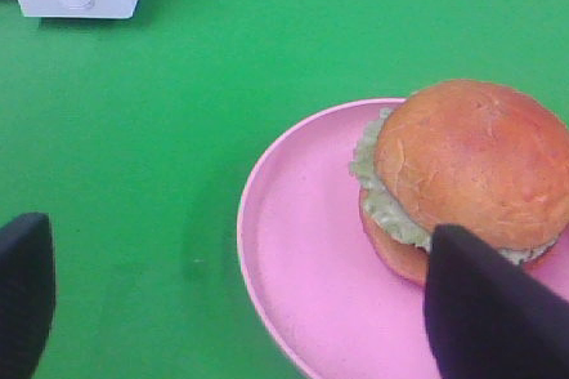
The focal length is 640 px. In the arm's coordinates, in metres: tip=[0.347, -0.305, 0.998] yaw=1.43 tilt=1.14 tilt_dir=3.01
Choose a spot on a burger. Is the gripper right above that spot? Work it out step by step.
Burger: pixel (473, 173)
Spot straight below the gripper: below the picture
Gap right in the picture ≈ 0.115 m
Gap up in the picture ≈ 0.137 m
Picture right, in the arm's axes = (cos(yaw), sin(yaw)) = (cos(1.43), sin(1.43)) = (0.140, 0.990)
Picture up, in the arm's axes = (-sin(yaw), cos(yaw)) = (-0.990, 0.140)
Move = gap right × picture right + gap up × picture up = 0.115 × (0.140, 0.990) + 0.137 × (-0.990, 0.140) = (-0.120, 0.133) m
Goal = tip + move = (0.347, -0.305) + (-0.120, 0.133) = (0.227, -0.172) m
Length of the move = √((-0.120)² + 0.133²) = 0.179 m
Lined up (within 0.02 m)? 0.179 ≥ 0.02, so no
